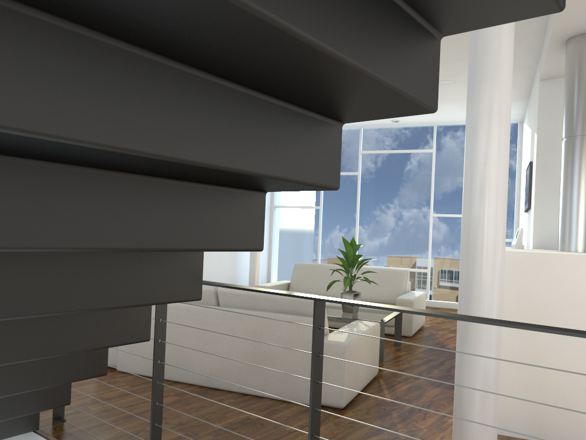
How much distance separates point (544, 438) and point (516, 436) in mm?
115

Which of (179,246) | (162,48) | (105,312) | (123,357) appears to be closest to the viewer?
(162,48)

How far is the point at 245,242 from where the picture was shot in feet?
4.46

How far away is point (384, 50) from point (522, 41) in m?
3.48

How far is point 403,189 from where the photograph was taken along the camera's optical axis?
693 cm

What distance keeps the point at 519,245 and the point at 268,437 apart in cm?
241

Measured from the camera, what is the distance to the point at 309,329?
261 centimetres

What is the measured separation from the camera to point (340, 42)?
804 mm

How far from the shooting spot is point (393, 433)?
229cm

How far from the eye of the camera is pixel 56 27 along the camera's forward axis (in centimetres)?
69

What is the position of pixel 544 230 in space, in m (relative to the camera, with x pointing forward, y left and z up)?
(4.04, -2.00, 0.03)

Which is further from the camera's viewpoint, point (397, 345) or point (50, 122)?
point (397, 345)

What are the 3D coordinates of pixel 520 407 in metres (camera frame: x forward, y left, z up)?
(2.30, -1.03, -0.79)

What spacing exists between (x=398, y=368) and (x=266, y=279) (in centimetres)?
426

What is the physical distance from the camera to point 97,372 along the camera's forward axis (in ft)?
6.03

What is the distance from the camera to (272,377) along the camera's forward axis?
269 cm

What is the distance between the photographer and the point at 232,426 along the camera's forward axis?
229 cm

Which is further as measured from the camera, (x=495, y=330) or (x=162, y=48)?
(x=495, y=330)

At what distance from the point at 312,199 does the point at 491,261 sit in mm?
5748

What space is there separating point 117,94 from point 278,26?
0.88 ft

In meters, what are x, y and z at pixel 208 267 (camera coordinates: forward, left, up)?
(6.00, 1.00, -0.40)

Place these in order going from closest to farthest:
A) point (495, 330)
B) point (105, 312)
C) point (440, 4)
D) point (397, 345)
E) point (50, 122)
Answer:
1. point (50, 122)
2. point (440, 4)
3. point (105, 312)
4. point (495, 330)
5. point (397, 345)

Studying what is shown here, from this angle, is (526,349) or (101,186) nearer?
(101,186)
